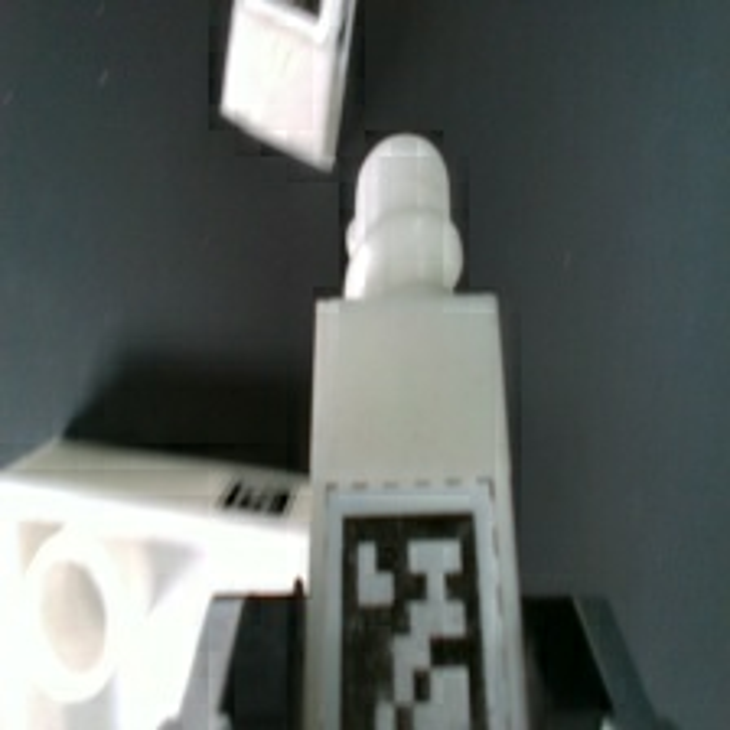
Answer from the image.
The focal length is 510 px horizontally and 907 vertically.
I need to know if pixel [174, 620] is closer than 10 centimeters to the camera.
no
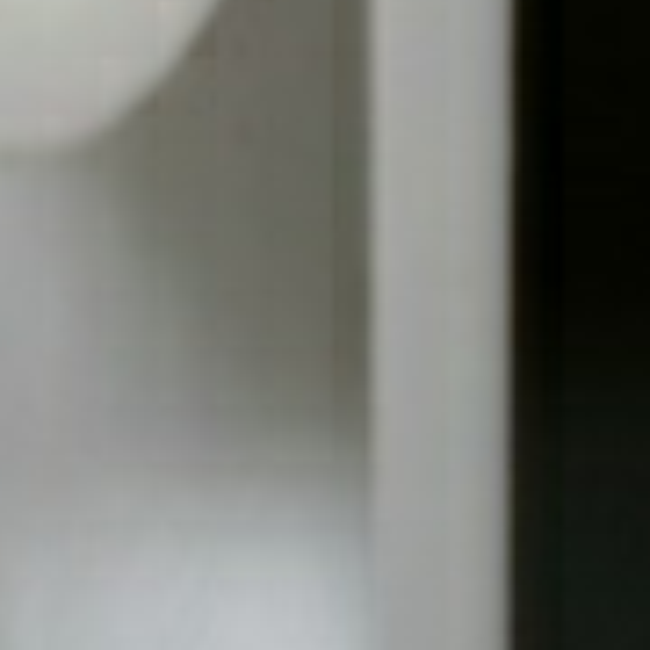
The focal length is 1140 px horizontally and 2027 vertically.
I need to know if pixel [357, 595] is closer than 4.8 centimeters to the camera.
no
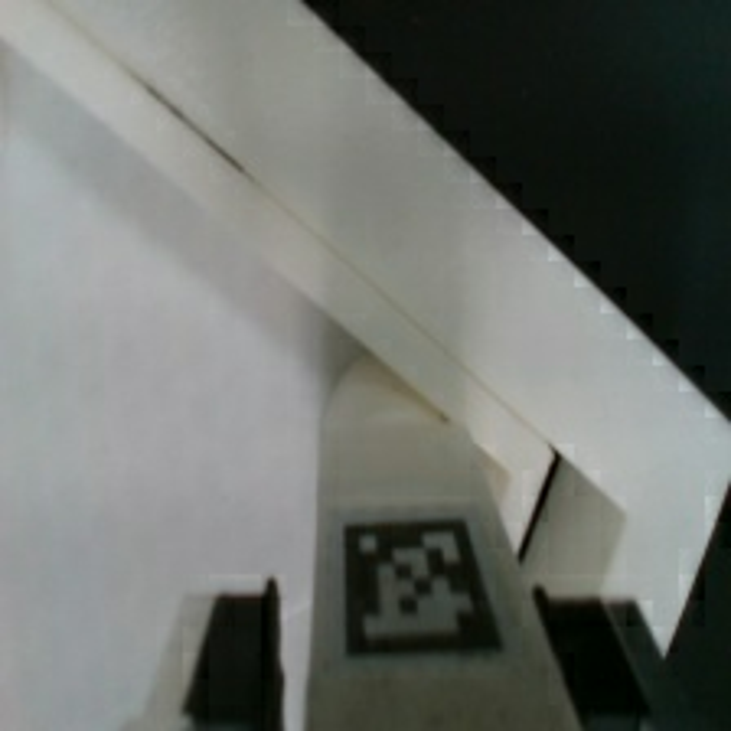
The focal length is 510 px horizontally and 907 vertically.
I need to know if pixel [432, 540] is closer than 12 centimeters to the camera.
yes
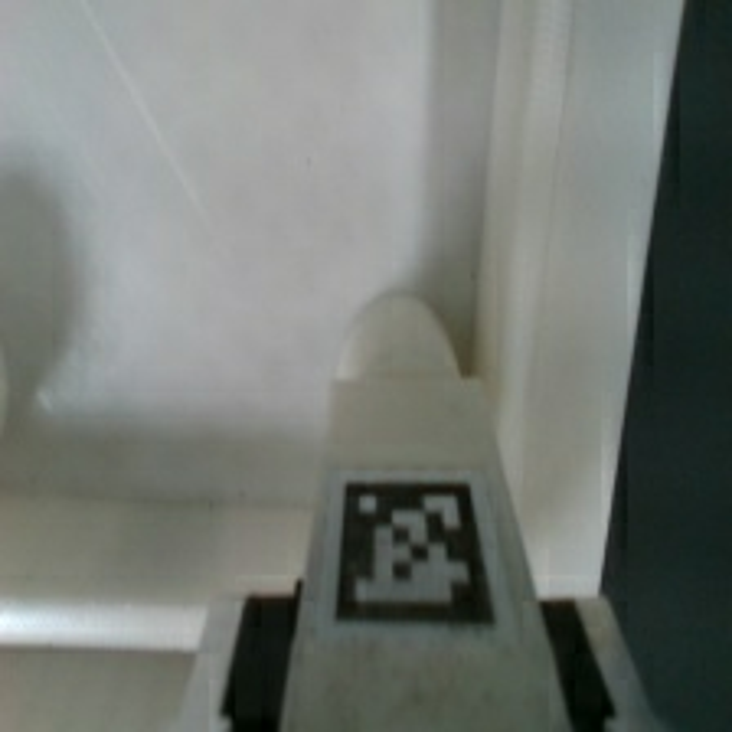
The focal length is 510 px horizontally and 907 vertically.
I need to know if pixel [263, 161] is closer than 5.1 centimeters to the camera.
no
